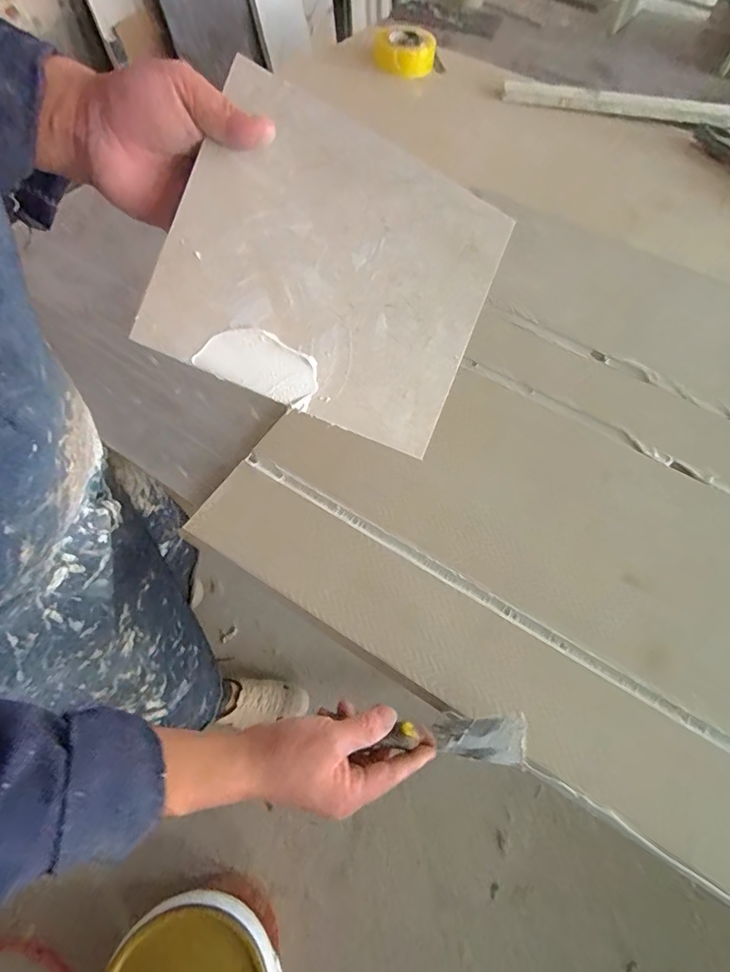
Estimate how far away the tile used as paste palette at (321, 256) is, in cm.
33.3
